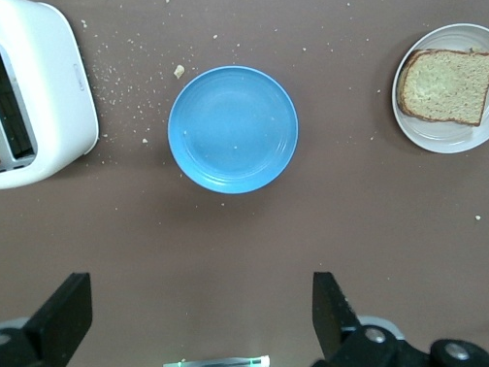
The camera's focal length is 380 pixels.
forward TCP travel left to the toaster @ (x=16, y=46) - 9.9 in
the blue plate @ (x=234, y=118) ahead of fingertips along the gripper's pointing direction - 16.8 in
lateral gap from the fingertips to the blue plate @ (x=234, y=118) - Right: 0.8 in
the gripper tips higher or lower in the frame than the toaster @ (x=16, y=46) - Lower
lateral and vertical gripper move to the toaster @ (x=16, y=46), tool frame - Left: 8.6 in, up: 5.5 in
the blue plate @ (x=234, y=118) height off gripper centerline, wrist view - Up: 2.2 in
